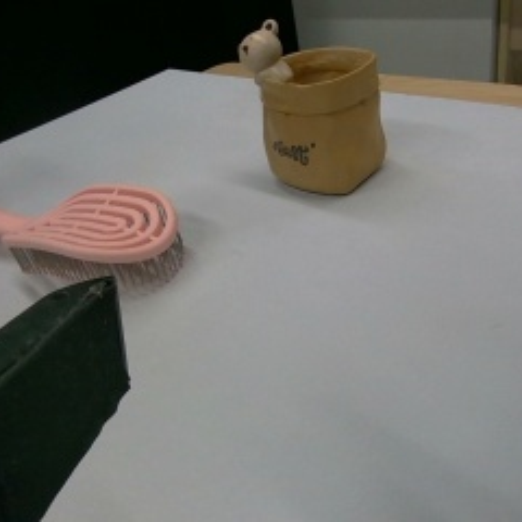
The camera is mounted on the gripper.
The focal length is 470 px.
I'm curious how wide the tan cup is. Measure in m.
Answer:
0.075 meters
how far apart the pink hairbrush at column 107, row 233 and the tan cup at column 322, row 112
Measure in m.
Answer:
0.145 meters
